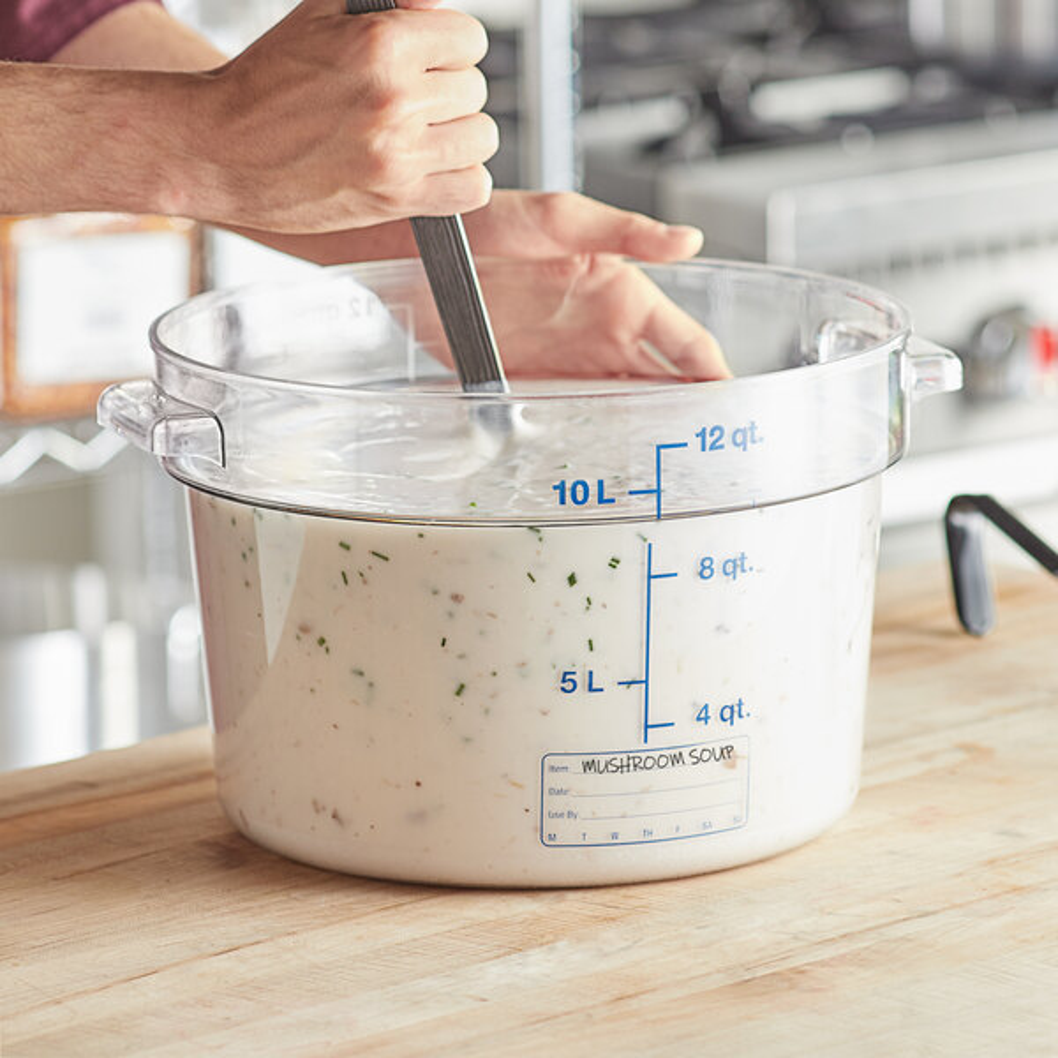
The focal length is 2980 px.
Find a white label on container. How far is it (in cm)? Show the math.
Position in the image: (644, 794)
Endpoints: (540, 806), (748, 782)
Size in pixels = √((748 − 540)² + (806 − 782)²) = 209 px
Actual size ≈ 8.5 cm
Depth = focal length × actual size ÷ size in pixels = 2980 × 8.5 ÷ 209 = 121.2 cm
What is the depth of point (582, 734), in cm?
119.8
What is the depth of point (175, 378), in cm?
124.2
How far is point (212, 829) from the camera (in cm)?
131.5
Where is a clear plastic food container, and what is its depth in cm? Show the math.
Position in the image: (531, 579)
Endpoints: (200, 565), (870, 586)
Size in pixels = √((870 − 200)² + (586 − 565)²) = 670 px
Actual size ≈ 27.2 cm
Depth = focal length × actual size ÷ size in pixels = 2980 × 27.2 ÷ 670 = 121.0 cm
